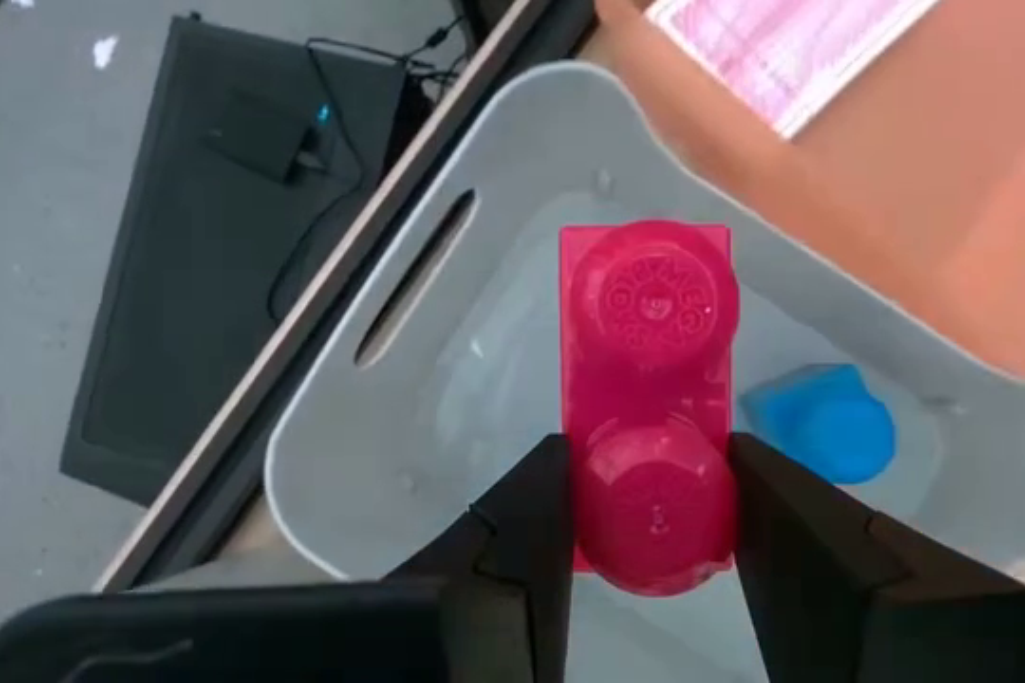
Q1. If the camera moved only as far as the blue brick @ column 828, row 422 is away, would it still fall short of the red two-stud brick @ column 644, row 380?
[A] no [B] yes
A1. [A]

Q2. Cutting a taut straight cable from the camera to each object, which object, the blue brick @ column 828, row 422 or the red two-stud brick @ column 644, row 380, gets the shorter cable?
[A] the blue brick [B] the red two-stud brick
A2. [B]

Q3. Sweeping the red two-stud brick @ column 644, row 380 closer to the blue brick @ column 828, row 422: fingers go on which side of the red two-stud brick @ column 644, row 380, left or right, in the camera view?
[A] left [B] right
A3. [A]

